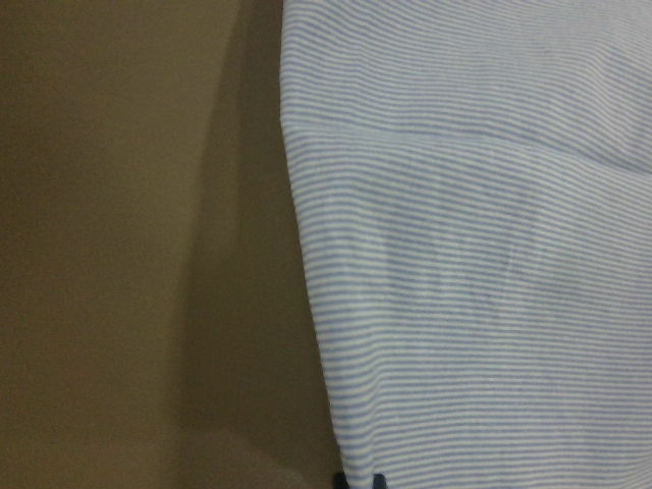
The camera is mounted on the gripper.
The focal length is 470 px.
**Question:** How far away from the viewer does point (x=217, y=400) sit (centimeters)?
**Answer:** Depth: 17.4 cm.

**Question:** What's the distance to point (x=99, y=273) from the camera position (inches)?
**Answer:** It's roughly 6.3 in from the lens.

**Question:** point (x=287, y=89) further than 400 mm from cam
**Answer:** nope

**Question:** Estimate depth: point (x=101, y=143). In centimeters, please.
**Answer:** That's 16.4 cm.

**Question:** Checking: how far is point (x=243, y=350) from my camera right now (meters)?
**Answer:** Point (x=243, y=350) sits about 0.178 m away.

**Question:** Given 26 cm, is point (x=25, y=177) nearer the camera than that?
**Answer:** yep

